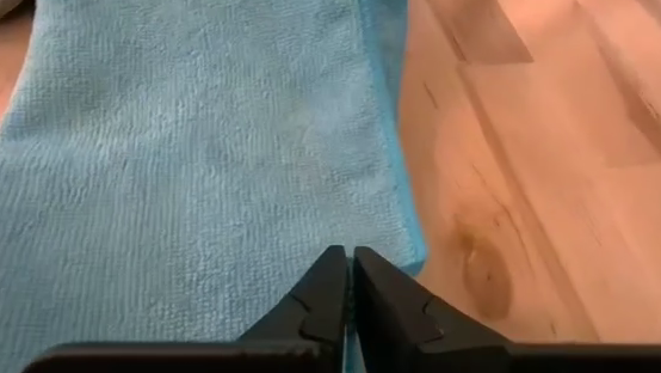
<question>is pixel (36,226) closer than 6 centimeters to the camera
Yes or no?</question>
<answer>No</answer>
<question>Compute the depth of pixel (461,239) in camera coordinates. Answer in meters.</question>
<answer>Around 0.143 meters</answer>
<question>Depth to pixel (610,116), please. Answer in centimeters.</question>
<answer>Around 18.5 centimeters</answer>
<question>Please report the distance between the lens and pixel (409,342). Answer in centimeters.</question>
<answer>Around 6.1 centimeters</answer>
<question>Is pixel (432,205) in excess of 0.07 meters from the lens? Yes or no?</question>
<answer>Yes</answer>
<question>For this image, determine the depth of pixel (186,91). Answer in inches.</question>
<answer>Around 6.0 inches</answer>
